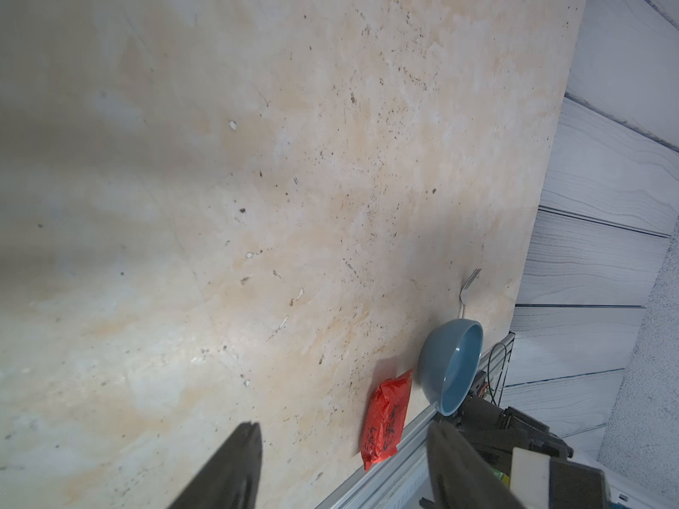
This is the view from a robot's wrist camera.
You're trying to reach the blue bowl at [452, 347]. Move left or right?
right
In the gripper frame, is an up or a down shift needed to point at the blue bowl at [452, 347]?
down
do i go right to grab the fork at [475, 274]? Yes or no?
yes
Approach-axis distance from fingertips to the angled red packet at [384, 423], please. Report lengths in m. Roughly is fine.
0.12 meters
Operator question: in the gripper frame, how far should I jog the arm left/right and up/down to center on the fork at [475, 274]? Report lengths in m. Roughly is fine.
0.20 meters to the right, 0.10 meters down
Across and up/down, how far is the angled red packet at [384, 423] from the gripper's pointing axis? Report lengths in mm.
47 millimeters to the right, 164 millimeters down
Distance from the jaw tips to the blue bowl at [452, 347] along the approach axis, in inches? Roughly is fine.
8 inches
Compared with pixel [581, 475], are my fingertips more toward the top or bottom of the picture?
top
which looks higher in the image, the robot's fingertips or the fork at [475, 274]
the fork at [475, 274]
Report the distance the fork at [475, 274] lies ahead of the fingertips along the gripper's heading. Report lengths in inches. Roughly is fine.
12 inches
